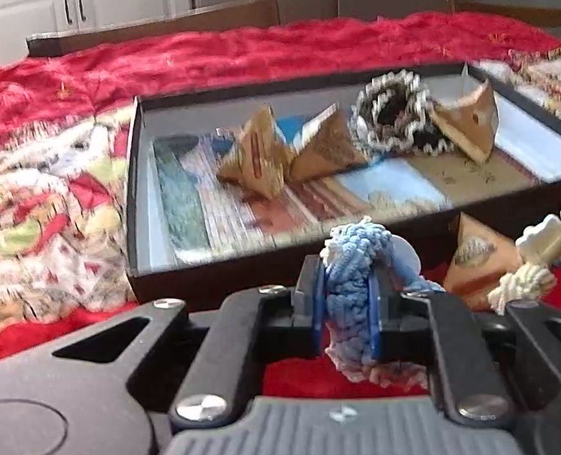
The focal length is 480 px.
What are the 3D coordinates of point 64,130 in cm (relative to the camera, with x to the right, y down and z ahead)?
(-21.3, -8.6, 43.1)

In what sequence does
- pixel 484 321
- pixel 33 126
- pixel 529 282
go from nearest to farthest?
pixel 484 321 < pixel 529 282 < pixel 33 126

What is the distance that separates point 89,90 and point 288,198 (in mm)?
316

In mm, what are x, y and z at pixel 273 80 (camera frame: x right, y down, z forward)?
(-8, -127, 405)

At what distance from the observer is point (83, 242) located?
11.85 inches

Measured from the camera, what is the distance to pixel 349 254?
0.444 ft

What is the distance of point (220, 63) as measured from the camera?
1.737 feet

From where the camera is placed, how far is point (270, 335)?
102 mm

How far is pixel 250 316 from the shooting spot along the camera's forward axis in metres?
0.099

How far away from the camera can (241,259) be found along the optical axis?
227 millimetres

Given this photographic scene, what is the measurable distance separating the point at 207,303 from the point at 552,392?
0.190 meters

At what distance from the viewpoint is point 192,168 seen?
0.356 metres

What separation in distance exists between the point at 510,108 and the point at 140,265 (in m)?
0.332

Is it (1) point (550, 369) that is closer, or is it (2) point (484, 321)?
(1) point (550, 369)

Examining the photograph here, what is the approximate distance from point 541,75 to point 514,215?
33.8cm

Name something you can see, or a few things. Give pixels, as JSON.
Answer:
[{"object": "black tray", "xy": [286, 273]}, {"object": "red cloth", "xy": [25, 343]}, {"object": "blue braided rope ring", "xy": [354, 259]}, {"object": "black-and-white frilly ring", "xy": [393, 117]}]

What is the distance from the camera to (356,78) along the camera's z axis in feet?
1.377

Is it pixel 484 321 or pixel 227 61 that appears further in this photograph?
pixel 227 61
